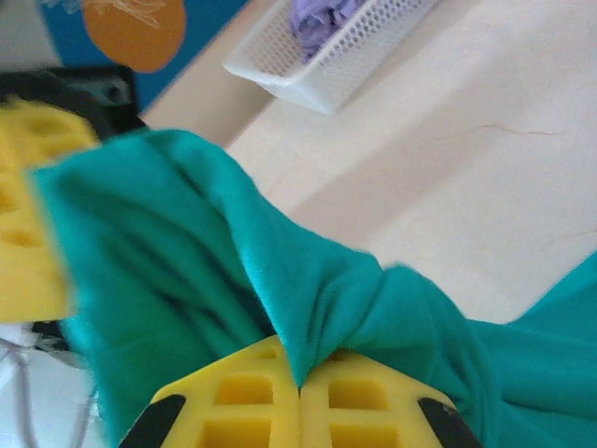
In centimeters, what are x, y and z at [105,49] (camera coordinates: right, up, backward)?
(-30.7, 28.0, -58.4)

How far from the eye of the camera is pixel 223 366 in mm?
74

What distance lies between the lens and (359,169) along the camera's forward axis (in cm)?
46.4

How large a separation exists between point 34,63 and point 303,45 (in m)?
0.59

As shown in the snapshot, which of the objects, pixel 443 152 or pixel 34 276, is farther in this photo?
pixel 443 152

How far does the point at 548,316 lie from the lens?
0.846 feet

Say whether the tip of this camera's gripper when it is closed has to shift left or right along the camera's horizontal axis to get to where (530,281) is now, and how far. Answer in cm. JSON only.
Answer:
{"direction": "right", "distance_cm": 18.5}

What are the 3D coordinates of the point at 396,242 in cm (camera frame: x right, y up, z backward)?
(10.3, -1.9, -37.8)

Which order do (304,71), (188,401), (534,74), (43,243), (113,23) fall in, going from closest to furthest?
(188,401) < (43,243) < (534,74) < (304,71) < (113,23)

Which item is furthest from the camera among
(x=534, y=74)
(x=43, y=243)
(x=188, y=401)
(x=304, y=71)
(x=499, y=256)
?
(x=304, y=71)

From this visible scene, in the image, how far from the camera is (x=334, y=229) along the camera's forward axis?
43.5cm

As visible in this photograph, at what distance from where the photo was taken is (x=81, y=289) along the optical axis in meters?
0.08

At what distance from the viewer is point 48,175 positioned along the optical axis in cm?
8.5

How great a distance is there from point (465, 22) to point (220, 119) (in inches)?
17.83

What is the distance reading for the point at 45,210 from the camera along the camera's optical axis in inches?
3.31

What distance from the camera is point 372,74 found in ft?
1.82

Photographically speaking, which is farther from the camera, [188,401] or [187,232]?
[187,232]

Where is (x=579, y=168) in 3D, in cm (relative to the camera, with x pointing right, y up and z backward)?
(24.5, 4.8, -31.4)

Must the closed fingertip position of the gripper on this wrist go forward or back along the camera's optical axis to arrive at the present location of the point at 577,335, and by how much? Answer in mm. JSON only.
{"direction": "forward", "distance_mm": 145}

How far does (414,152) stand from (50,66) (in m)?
0.38

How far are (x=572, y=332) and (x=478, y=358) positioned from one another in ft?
0.62

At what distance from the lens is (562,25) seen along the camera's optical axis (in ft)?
1.33

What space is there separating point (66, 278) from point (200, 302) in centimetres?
3.1

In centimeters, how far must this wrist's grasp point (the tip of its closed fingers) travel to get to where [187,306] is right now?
3.2

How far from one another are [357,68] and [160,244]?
1.645 ft

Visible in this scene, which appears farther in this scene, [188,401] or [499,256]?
[499,256]

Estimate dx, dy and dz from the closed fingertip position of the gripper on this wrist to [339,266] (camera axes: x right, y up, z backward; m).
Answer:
(0.009, 0.023, 0.004)
